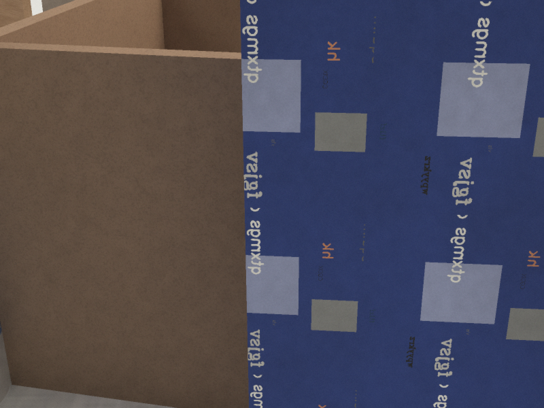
Query: Would you say the spot at (x=228, y=21) sits under 90 centimetres away from the camera?
Result: Yes
Query: Give the 3D distance separating the spot at (x=38, y=365) and the spot at (x=259, y=71). Reply in plain English.
Result: It comes to 28.7 centimetres.
Query: The spot at (x=528, y=350) or the spot at (x=38, y=365): which one is farther away from the camera? Reply in plain English.
Result: The spot at (x=38, y=365) is further away.
Query: the spot at (x=186, y=158) or the spot at (x=259, y=71) nearer to camera
Reply in plain English.
Result: It looks like the spot at (x=259, y=71) is nearer.
Query: Give me the range from the camera to the spot at (x=152, y=316). Reply in plain English.
Result: Around 44.1 centimetres.
Query: How far does the spot at (x=528, y=350) sit from the spot at (x=152, y=316)? Reply in plain English.
Result: They're about 21.7 centimetres apart.
Query: Check whether the distance from the camera to the spot at (x=353, y=151) exceeds 14 centimetres.
Result: Yes
